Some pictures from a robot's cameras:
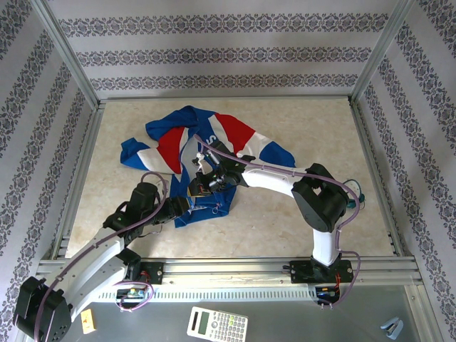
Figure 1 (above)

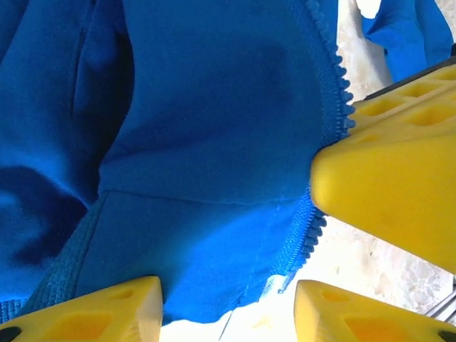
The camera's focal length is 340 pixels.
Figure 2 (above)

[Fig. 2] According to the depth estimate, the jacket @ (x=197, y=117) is 9.7 centimetres from the camera.
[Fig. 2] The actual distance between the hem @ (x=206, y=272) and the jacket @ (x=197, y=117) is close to 4.6 centimetres.
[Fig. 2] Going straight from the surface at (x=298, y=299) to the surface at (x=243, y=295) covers 2.8 centimetres.
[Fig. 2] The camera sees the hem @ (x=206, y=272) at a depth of 10.3 centimetres.
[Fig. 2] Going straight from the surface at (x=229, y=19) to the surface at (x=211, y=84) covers 1.8 centimetres.
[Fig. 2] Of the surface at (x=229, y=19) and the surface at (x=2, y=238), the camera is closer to the surface at (x=229, y=19).
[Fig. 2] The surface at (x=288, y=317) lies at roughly 25.6 centimetres from the camera.
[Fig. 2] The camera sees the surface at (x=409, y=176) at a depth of 7.4 centimetres.
